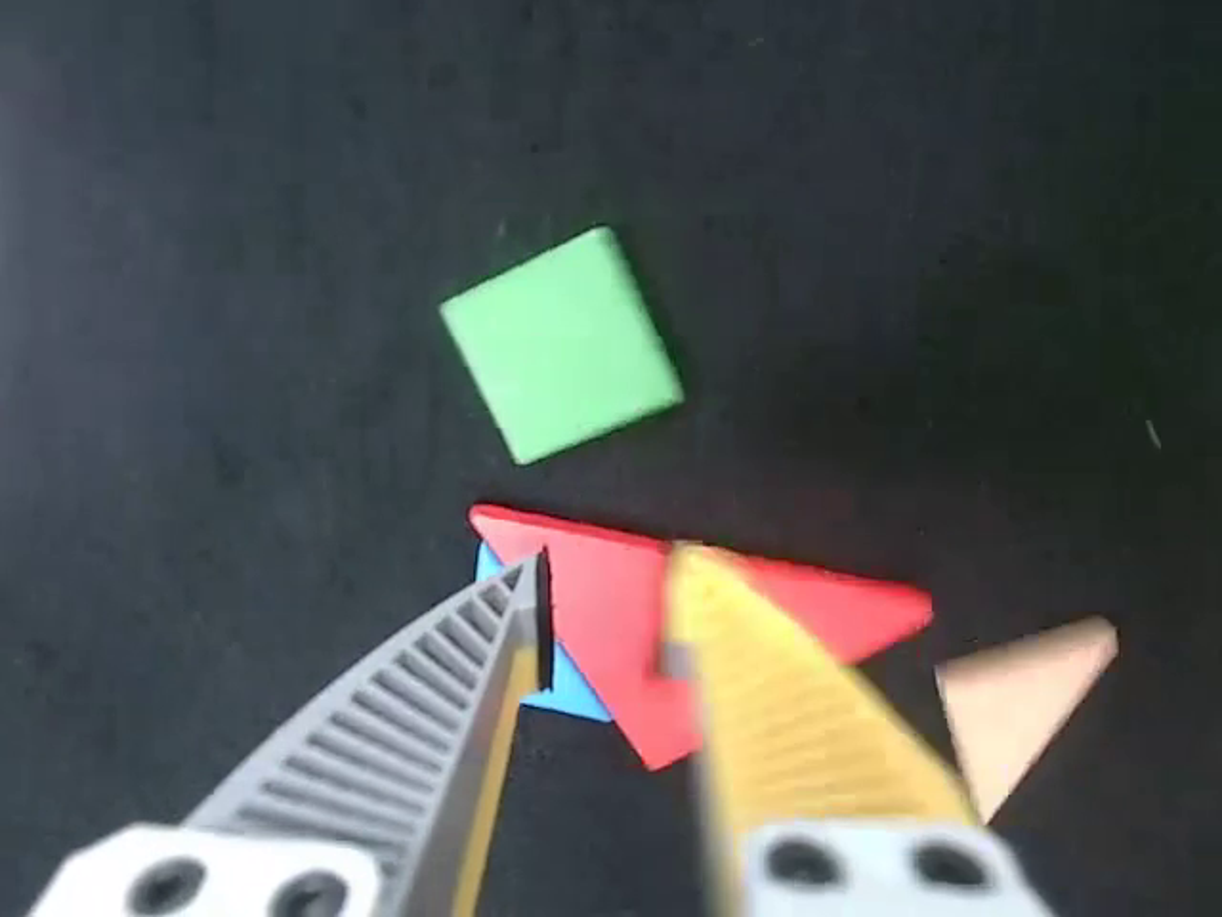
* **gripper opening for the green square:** 37mm
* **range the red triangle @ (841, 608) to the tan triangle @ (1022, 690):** 44mm
